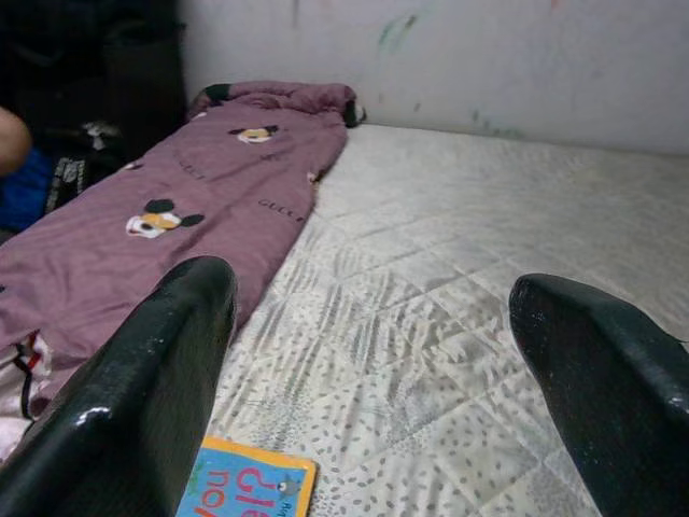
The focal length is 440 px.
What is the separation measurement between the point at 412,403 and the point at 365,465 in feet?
0.318

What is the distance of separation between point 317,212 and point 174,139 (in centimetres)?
50.5

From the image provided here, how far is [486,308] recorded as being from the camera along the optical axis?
659mm

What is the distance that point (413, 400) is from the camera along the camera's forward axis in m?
0.513

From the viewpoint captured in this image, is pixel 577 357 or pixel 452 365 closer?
pixel 577 357

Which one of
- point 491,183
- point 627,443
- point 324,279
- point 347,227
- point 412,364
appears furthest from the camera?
point 491,183

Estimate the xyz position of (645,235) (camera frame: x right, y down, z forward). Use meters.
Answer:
(0.601, -0.045, 0.871)

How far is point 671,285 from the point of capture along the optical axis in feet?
2.396

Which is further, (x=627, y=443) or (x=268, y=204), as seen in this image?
(x=268, y=204)

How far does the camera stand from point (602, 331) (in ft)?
0.229

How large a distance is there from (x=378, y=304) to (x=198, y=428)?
0.582m

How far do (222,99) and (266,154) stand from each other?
0.429 meters

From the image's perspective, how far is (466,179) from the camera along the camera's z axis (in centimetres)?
106.3

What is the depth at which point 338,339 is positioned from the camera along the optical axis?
23.24 inches

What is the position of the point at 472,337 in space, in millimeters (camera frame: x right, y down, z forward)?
(174, 112, 607)

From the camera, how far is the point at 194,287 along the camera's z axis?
0.082m

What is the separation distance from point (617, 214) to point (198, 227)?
86.9cm

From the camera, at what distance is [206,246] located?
716mm

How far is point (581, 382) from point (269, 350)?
523 millimetres

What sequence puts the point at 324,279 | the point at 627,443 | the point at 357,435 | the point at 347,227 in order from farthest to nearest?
the point at 347,227, the point at 324,279, the point at 357,435, the point at 627,443

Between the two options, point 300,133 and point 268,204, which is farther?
point 300,133

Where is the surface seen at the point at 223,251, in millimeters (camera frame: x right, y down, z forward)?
(-201, -10, 702)

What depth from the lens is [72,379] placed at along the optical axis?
0.199ft
